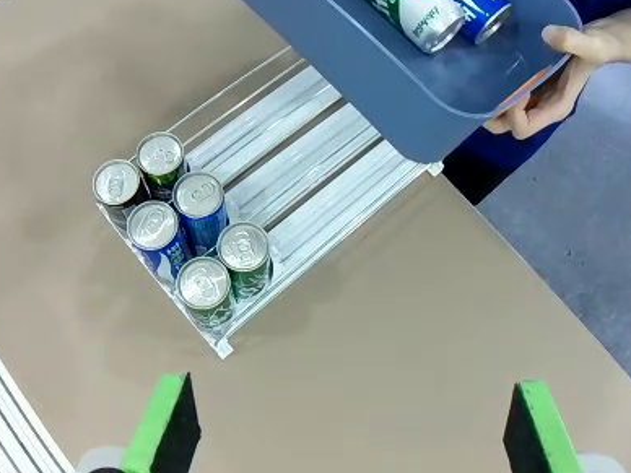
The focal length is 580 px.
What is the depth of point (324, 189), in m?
0.739
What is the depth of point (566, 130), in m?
1.929
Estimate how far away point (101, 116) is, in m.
0.745
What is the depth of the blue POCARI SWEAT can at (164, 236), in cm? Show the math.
Actual size ≈ 4.6 cm
Edge pixels: (141, 253), (178, 226)
Size in pixels = √((178 − 141)² + (253 − 226)²) = 46 px
Depth = focal length × actual size / size in pixels = 580 × 4.6 / 46 = 58.0 cm
